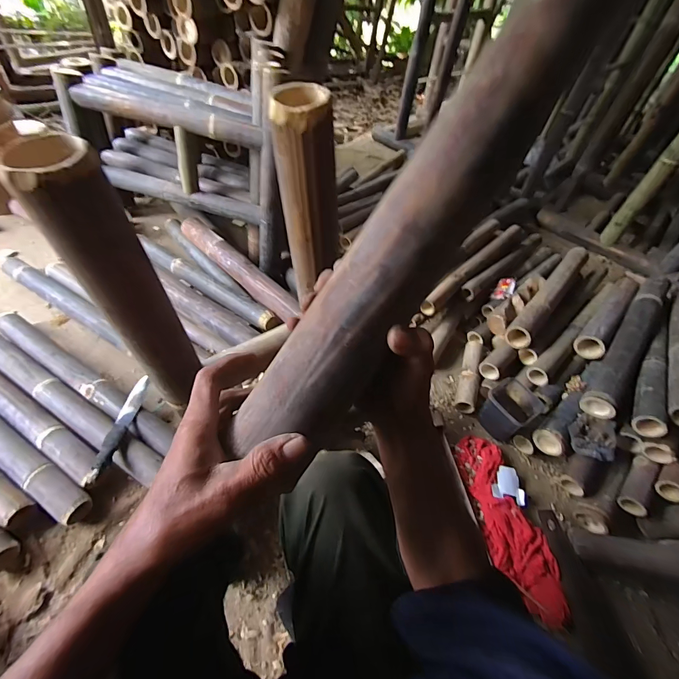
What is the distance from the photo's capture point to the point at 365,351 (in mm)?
280

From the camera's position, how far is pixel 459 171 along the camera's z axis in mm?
267

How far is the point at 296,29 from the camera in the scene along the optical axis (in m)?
1.02

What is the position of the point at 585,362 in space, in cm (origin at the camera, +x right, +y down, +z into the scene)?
(68.6, 6.5, 101.1)

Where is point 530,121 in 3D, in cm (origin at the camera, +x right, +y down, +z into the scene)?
(15.1, -17.3, 28.8)

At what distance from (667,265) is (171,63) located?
2027mm

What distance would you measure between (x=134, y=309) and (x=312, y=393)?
8.27 inches

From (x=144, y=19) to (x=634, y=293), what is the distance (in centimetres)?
180.2

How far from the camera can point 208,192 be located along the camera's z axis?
3.673ft

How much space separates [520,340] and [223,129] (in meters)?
1.01

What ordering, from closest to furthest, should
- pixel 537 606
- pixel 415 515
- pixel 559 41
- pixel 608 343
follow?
pixel 559 41
pixel 415 515
pixel 537 606
pixel 608 343

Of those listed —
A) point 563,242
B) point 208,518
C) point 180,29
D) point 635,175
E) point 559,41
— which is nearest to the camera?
point 208,518

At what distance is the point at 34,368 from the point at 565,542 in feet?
4.15

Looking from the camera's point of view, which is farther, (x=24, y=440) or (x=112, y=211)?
(x=24, y=440)

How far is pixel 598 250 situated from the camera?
5.152 ft

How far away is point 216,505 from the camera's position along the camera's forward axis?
0.24m

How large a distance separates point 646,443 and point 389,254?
2.932ft

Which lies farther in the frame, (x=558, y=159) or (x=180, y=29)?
(x=558, y=159)

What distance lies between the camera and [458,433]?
0.95 meters

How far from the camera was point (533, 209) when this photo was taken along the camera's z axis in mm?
1566

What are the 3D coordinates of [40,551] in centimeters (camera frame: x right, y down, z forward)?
(-56.2, 39.8, 68.1)

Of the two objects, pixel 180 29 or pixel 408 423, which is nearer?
pixel 408 423

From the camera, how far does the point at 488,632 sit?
309mm
